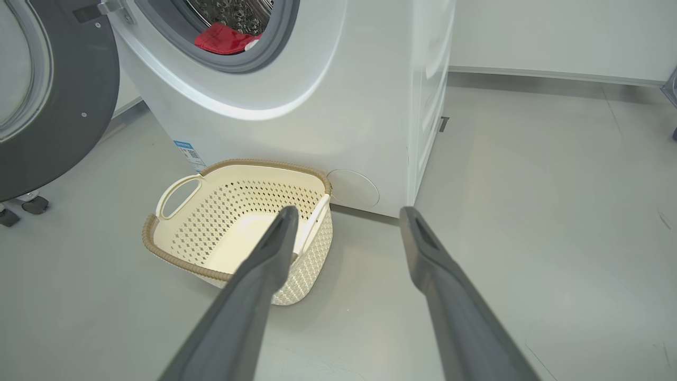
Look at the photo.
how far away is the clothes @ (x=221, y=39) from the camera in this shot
45.3cm, roughly.

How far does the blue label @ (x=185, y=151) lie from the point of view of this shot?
It's roughly 65.0cm from the lens.

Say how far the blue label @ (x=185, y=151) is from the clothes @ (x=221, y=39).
Approximately 30.2cm.

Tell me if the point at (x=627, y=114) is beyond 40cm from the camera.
Yes.

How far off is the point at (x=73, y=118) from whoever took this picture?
Its depth is about 42.0cm.

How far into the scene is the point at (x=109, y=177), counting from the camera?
That's 85.9cm.

